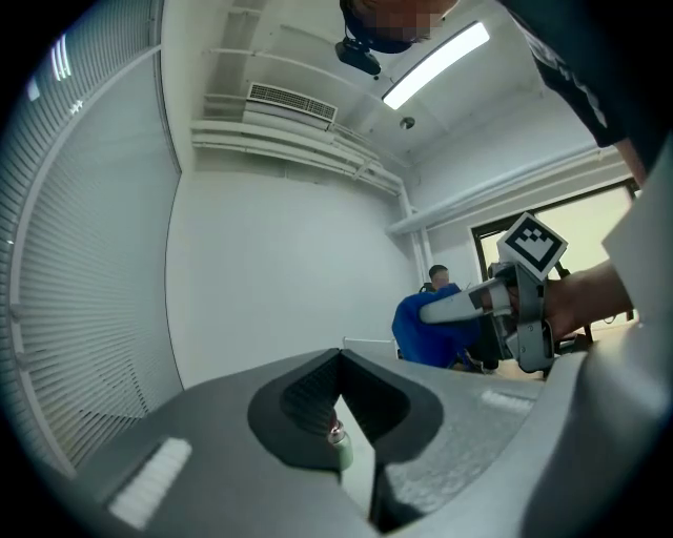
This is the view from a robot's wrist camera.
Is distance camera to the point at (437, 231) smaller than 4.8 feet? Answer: No.
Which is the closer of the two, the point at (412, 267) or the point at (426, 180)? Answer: The point at (426, 180).
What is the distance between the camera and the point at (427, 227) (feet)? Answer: 8 feet.
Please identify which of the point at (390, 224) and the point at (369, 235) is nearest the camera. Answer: The point at (369, 235).
